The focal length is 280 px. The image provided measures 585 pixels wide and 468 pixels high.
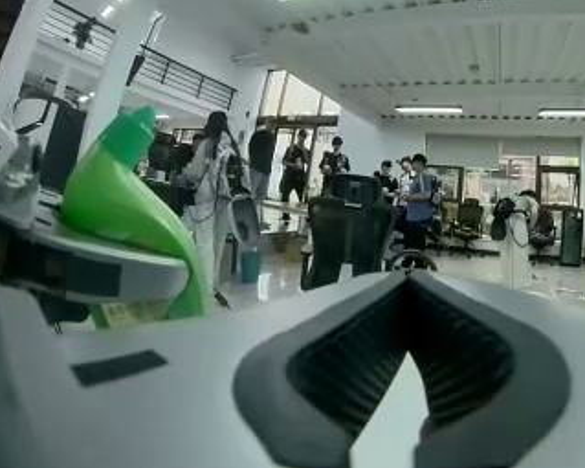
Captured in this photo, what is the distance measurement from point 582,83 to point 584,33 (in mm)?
1299

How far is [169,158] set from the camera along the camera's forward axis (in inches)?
155.59

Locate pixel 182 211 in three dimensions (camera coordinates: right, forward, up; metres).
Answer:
(-1.031, 2.775, 0.166)

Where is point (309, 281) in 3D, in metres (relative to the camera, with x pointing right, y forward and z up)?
(0.095, 1.826, -0.294)

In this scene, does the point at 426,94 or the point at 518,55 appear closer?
the point at 518,55

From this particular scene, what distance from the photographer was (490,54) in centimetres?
215.0

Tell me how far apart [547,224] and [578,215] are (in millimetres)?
611

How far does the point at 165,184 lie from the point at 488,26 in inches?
136.29

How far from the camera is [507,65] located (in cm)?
225.2

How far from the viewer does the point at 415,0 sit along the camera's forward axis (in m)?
1.75

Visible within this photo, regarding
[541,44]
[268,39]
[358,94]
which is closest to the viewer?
[541,44]

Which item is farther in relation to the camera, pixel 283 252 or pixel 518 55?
pixel 283 252

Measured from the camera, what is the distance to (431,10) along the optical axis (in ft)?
5.62

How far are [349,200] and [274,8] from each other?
251.3 cm

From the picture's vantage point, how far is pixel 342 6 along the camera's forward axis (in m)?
2.18

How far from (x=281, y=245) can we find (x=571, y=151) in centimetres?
533.0

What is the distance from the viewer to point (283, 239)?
4.47 m

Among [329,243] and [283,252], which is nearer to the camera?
[329,243]

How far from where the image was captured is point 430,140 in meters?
4.70

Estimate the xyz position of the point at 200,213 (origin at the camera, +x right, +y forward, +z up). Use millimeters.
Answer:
(-822, 2669, 154)

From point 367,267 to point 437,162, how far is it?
4.05 meters

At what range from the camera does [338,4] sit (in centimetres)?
217.1

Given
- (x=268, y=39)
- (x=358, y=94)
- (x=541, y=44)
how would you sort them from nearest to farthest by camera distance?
(x=541, y=44) < (x=268, y=39) < (x=358, y=94)
